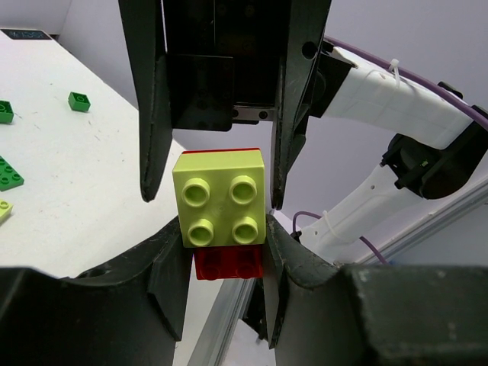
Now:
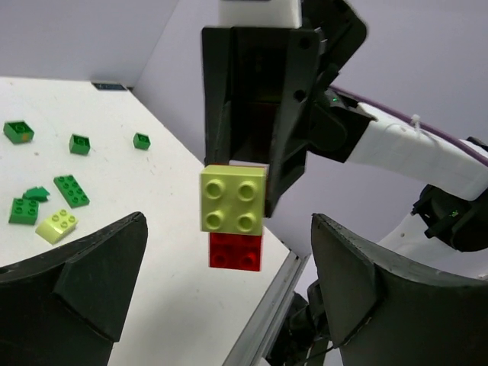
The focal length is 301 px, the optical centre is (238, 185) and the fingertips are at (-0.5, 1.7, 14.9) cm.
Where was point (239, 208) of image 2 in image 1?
[234, 212]
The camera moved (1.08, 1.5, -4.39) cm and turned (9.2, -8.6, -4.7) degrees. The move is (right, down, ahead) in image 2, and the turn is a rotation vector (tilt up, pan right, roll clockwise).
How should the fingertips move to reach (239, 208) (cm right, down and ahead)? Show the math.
Same point in image 1: (234, 212)
Lens distortion: small
Without the rotation = (234, 212) rotated by (-9.2, 8.6, 4.7) degrees = (276, 264)
Disparity in y = 264 - 208 = 56 px
Pixels from centre = 264 - 185 = 79 px
Depth = (focal length * move down - pixels from centre * move ahead) / disparity = (301 * 1.5 - 79 * (-4.39)) / 56 = (451.5 - (-346.81)) / 56 = 798.31 / 56 = 14.3 cm
Right of the camera = (x - centre x) * depth / focal length = (239 - 238) * 14.3 / 301 = 0.0 cm
Down from the camera = (y - centre y) * depth / focal length = (208 - 185) * 14.3 / 301 = 1.1 cm
Offset = (right, down, depth) - fingertips = (0.0, 1.1, 14.3) - (-0.5, 1.7, 14.9) = (0.5, -0.6, -0.6) cm
If I closed now, would that point be between the fingertips? yes
